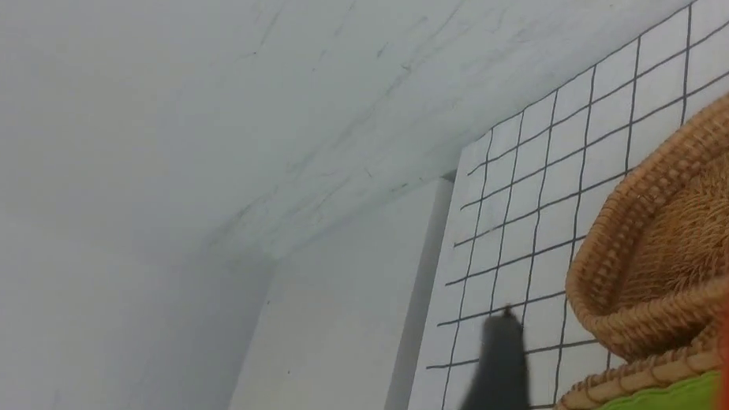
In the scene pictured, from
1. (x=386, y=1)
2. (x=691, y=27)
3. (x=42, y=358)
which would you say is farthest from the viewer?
(x=42, y=358)

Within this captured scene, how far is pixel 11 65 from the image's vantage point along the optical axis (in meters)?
0.847

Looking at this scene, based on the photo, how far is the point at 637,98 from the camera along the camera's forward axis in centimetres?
52.6

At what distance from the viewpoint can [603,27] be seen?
0.569m

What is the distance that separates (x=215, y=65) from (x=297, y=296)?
532 mm

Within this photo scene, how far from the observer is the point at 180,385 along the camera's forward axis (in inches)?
51.29

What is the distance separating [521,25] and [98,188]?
2.467 feet

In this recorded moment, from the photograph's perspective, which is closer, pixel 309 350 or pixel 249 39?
pixel 249 39

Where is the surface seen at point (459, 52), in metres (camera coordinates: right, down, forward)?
(0.086, -0.138, 0.641)

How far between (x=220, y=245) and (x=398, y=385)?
0.573 m

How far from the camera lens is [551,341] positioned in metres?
0.513

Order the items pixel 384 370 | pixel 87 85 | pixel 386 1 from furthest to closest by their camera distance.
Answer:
pixel 87 85, pixel 384 370, pixel 386 1

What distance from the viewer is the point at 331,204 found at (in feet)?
3.224

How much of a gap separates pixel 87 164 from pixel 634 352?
34.81 inches

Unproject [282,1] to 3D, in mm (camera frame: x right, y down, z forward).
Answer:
(-73, -181, 643)

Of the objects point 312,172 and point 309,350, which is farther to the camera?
point 309,350

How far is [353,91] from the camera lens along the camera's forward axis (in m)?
0.737

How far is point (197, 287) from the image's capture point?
1.350 meters

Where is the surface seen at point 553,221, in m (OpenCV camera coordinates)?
(0.152, 0.014, 0.569)

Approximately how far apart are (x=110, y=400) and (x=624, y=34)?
1.047 m

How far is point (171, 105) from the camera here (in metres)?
0.848

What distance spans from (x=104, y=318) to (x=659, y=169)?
1.075m

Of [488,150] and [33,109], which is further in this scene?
[33,109]
